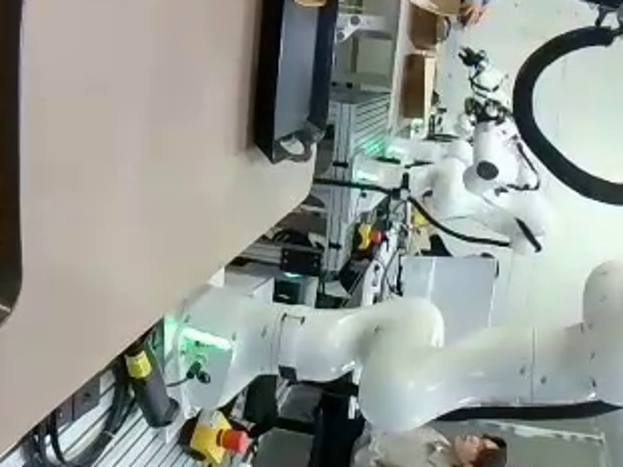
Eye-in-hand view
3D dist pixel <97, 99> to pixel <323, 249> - 219.9 cm
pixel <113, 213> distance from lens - 55.3 cm
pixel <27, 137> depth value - 42.2 cm
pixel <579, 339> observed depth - 87.2 cm
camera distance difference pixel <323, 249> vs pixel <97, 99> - 218.5 cm
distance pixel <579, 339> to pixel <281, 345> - 43.9 cm
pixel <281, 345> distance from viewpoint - 107.9 cm
